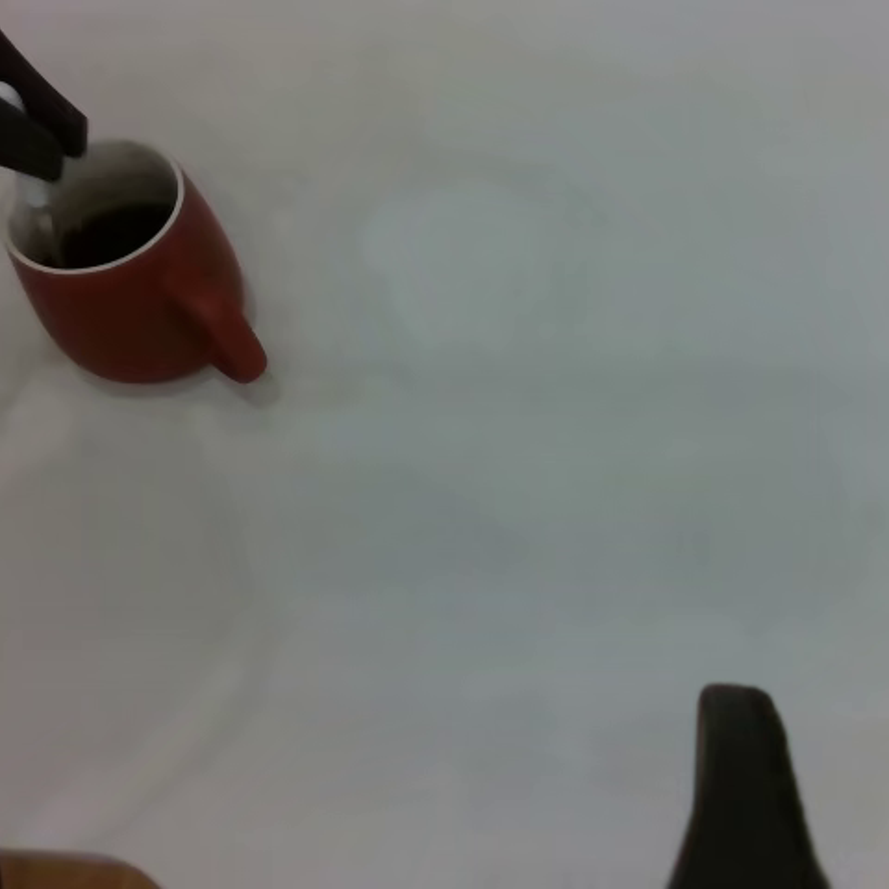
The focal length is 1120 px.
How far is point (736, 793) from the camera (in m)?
0.101
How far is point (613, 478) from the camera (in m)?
0.534
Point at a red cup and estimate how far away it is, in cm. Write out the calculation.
Location: (150, 315)
Endpoints: (45, 326), (225, 235)
Size in the image = sqrt((225 - 45)^2 + (326 - 235)^2) = 202 px
Actual size: about 9.3 cm
Depth = focal length * actual size / size in the image = 1120 * 9.3 / 202 = 51.6 cm
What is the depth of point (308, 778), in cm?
46.7
